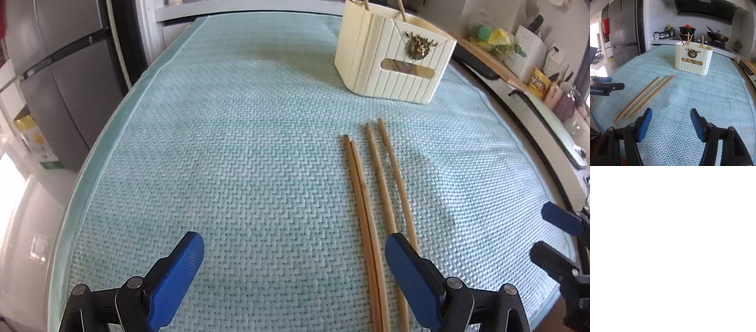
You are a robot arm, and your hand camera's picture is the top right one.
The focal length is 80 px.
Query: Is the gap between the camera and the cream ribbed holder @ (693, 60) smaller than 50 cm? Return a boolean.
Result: True
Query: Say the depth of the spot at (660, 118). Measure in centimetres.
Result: 18.1 cm
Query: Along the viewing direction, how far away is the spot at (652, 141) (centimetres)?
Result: 13.3 cm
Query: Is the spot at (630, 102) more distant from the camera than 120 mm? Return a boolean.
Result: True
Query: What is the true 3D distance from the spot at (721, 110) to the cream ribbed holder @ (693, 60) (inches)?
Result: 8.8 in
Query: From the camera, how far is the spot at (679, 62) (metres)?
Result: 0.350 m
